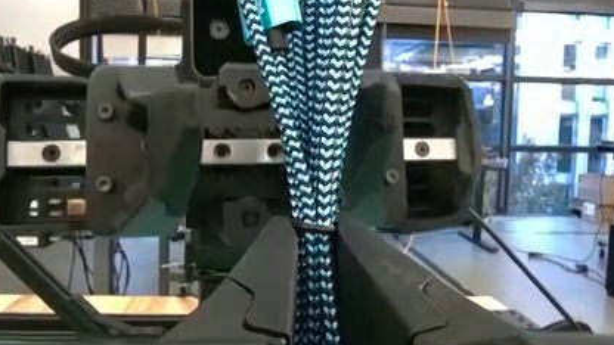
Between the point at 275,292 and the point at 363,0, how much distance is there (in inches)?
2.58

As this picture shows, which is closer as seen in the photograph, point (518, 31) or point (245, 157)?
point (245, 157)

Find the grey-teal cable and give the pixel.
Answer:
[310,121]

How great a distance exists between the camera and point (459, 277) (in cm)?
337.4

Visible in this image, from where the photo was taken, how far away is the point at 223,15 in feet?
0.62

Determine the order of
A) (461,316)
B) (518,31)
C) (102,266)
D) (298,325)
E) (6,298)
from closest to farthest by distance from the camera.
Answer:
(461,316)
(298,325)
(6,298)
(102,266)
(518,31)

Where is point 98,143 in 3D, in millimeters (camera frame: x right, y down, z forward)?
(-61, -8, 135)

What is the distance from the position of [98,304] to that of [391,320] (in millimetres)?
661

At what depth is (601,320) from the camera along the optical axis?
2.76 m

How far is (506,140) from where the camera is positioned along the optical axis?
4764 millimetres

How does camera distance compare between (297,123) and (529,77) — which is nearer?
(297,123)

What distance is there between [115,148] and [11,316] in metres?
0.56

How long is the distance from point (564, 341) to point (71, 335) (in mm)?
593

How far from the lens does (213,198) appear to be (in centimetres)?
17.2

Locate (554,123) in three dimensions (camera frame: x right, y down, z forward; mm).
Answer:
(2416, -489, 4819)

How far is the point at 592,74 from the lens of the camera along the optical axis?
4.83 meters

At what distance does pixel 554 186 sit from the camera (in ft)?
15.98

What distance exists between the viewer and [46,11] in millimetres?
3351
